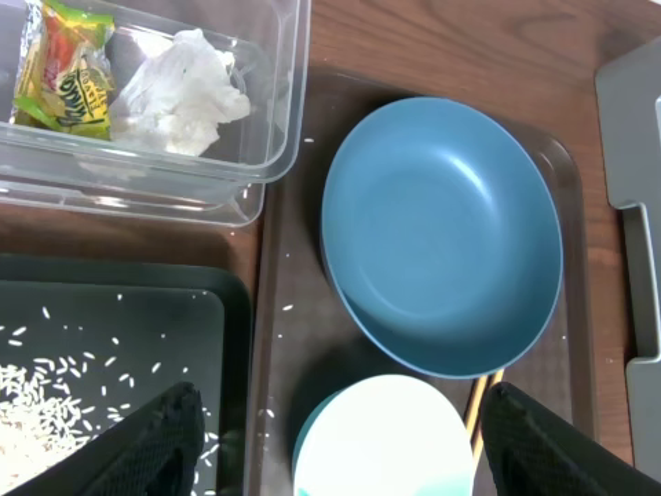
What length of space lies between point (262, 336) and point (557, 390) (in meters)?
0.264

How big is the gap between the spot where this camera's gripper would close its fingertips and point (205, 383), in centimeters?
20.9

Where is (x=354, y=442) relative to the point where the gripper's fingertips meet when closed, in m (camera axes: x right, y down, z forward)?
(0.015, 0.099, 0.208)

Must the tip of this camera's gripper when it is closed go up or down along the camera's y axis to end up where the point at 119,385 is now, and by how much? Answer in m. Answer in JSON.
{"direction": "down", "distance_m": 0.047}

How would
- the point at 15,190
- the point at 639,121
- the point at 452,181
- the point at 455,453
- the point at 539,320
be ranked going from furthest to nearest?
the point at 639,121, the point at 452,181, the point at 539,320, the point at 455,453, the point at 15,190

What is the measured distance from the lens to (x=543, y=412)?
77 mm

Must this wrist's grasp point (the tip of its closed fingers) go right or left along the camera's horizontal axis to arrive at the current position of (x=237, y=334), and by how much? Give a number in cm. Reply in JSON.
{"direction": "left", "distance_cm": 6.0}

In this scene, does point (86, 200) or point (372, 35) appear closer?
point (86, 200)

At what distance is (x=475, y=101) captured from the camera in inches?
16.25

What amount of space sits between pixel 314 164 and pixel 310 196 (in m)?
0.025

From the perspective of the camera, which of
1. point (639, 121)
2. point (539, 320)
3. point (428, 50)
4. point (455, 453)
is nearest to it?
point (455, 453)

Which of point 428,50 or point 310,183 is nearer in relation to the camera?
point 310,183

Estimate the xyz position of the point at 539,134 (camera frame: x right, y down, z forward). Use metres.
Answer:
(0.200, -0.109, 0.422)

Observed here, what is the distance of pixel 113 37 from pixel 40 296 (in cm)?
17.3

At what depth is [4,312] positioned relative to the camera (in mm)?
250

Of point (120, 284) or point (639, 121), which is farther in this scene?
point (639, 121)

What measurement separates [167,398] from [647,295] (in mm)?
465

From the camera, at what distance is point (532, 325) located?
0.326m

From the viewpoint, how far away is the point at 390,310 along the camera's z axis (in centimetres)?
33.6

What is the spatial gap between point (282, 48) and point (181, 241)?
0.136 m

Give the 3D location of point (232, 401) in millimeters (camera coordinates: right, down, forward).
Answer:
(-61, 96, 280)

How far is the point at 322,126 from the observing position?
1.135 feet

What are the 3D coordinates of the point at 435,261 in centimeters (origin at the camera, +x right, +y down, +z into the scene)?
(8.5, 1.1, 35.9)

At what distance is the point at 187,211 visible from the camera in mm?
296

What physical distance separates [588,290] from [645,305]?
0.216 feet

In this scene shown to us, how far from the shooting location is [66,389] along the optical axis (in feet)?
0.833

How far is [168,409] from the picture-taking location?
8.3 centimetres
